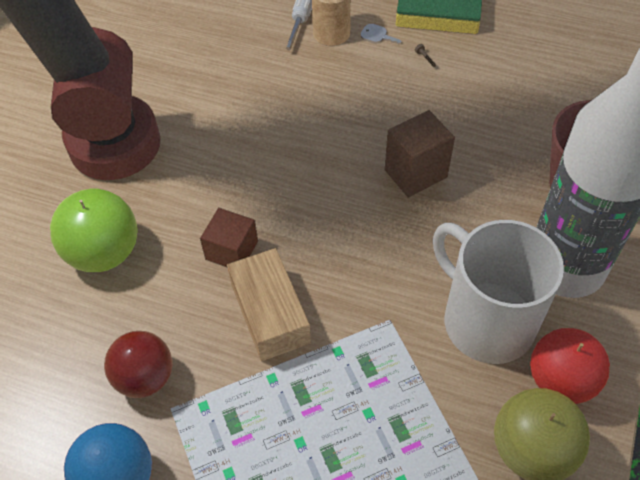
Prompt: What is the Euclidean distance between the mug located at x=503, y=276 and the cube located at x=228, y=237?
[A] 25.5 centimetres [B] 51.3 centimetres
Response: [A]

Prompt: Checking: how far is the surface at x=496, y=478 from the ball located at x=138, y=364?
[A] 64.7 centimetres [B] 137.0 centimetres [C] 30.5 centimetres
Response: [C]

Prompt: I need the actual distance from the block located at x=269, y=304 to the surface at x=575, y=440, not the on-screen one.
[A] 50.7 centimetres [B] 14.6 centimetres [C] 94.3 centimetres [D] 27.2 centimetres
Response: [D]

Prompt: The block located at x=269, y=304 — depth?
[A] 29.3 centimetres [B] 69.3 centimetres [C] 45.1 centimetres
Response: [B]

Prompt: Now find how far the surface at x=583, y=89 is from the surface at x=557, y=281.
[A] 327.6 centimetres [B] 34.0 centimetres [C] 153.9 centimetres [D] 72.3 centimetres
Response: [B]

Prompt: If I'm looking through this camera, how far away is the mug located at x=503, y=276?
[A] 729.6 centimetres [B] 72.4 centimetres [C] 337.8 centimetres [D] 156.4 centimetres
Response: [B]

